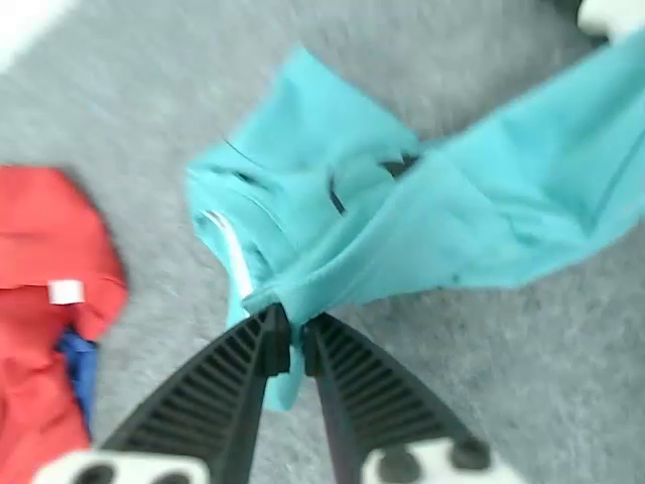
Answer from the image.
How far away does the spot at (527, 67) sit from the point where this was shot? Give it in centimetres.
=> Estimated at 27.3 cm.
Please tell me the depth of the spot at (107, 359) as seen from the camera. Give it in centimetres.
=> Roughly 29.2 cm.
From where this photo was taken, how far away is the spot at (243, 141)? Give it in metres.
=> The spot at (243, 141) sits about 0.251 m away.
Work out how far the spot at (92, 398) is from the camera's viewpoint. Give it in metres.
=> It's about 0.292 m away.
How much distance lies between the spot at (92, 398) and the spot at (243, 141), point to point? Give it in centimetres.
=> 18.9 cm or so.
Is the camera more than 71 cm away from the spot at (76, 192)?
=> No.
